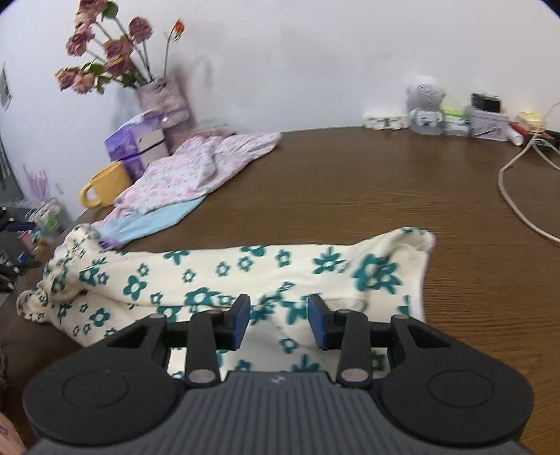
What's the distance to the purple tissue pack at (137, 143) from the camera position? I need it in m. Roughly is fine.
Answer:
I'd estimate 0.53 m.
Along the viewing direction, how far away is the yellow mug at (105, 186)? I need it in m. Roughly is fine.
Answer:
Estimated at 0.51 m.
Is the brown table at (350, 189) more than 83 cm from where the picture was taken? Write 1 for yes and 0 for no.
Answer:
0
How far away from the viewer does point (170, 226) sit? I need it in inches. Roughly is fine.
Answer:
Approximately 15 in.
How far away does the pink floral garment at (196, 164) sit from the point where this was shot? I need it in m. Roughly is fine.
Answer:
Around 0.45 m.
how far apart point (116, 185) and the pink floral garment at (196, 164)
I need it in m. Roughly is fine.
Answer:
That's roughly 0.24 m.
